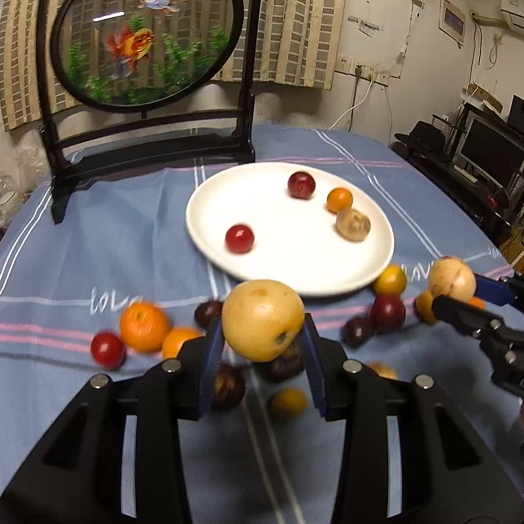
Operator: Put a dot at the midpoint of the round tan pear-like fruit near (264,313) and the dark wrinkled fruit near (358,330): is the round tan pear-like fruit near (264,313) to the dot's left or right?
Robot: Left
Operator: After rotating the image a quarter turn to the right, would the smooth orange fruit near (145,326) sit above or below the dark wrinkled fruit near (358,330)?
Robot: Above
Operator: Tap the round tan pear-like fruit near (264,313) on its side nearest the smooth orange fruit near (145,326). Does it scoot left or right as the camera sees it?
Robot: Right
